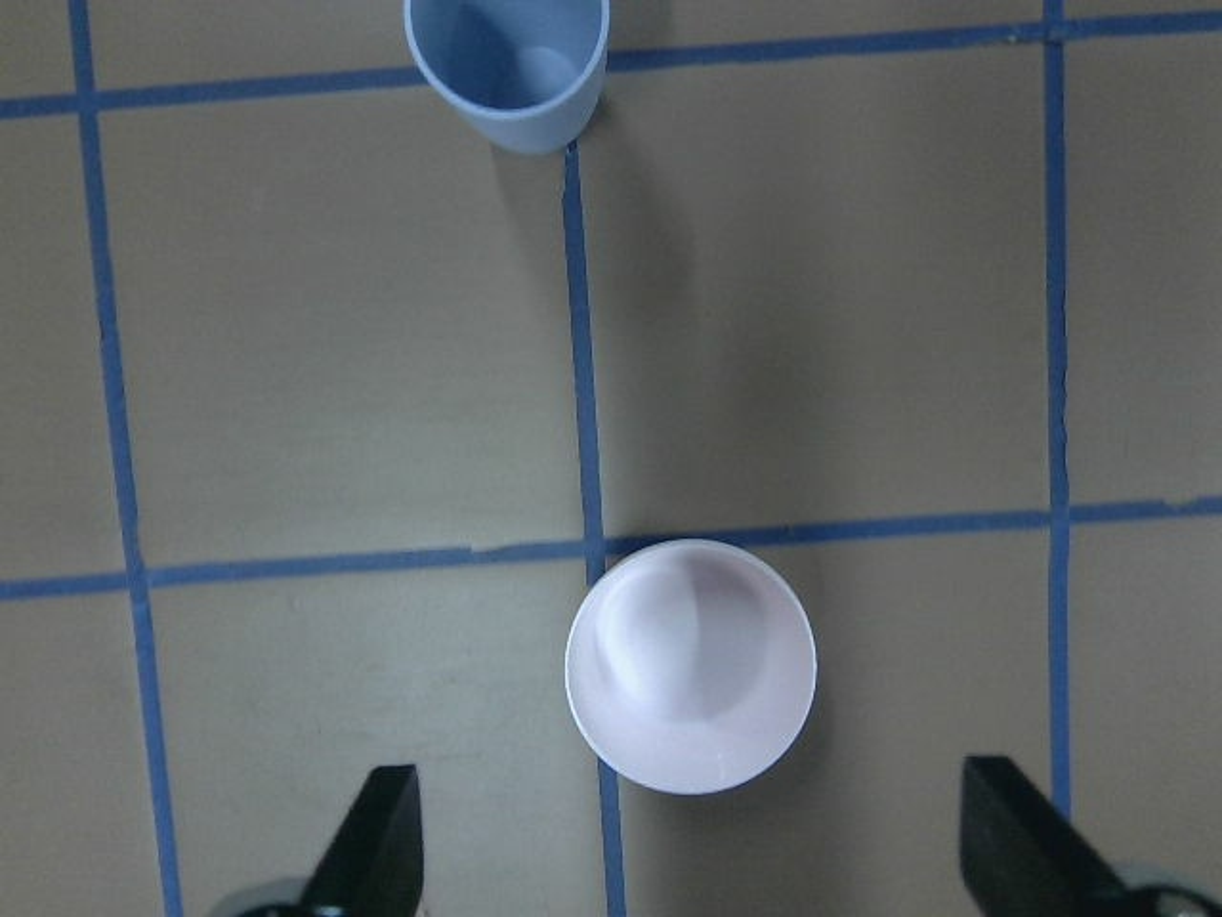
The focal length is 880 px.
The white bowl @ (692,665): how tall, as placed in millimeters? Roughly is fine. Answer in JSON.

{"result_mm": 42}

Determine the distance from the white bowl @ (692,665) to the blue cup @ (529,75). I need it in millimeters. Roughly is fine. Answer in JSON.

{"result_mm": 309}

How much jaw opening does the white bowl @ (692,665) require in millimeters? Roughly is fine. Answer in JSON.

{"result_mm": 120}

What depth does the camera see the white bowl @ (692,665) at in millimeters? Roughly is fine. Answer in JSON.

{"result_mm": 461}

